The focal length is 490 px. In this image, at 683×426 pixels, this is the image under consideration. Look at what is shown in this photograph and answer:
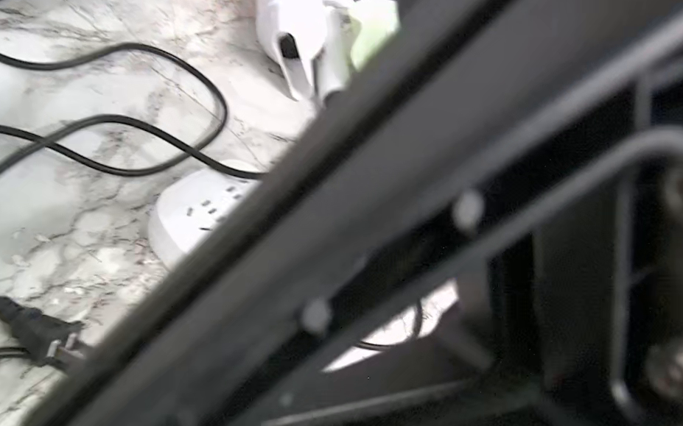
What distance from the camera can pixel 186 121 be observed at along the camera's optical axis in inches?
15.86

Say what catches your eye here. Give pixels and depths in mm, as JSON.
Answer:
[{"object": "black plug", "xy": [35, 330], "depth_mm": 242}]

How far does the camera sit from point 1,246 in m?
0.27

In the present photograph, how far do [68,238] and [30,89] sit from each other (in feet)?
0.35

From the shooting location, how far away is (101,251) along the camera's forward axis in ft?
0.99

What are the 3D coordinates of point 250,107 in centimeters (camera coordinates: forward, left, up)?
(45.6, 7.9, 8.3)

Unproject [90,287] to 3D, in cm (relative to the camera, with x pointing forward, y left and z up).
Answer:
(28.5, 14.4, -4.2)

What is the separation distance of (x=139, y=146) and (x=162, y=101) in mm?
51

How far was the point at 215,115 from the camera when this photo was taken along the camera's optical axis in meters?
0.42

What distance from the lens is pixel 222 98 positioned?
1.425ft

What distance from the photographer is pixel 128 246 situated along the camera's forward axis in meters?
0.31

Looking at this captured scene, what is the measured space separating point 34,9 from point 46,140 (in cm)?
13.0

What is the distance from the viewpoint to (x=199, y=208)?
1.061 ft

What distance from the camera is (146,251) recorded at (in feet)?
1.04
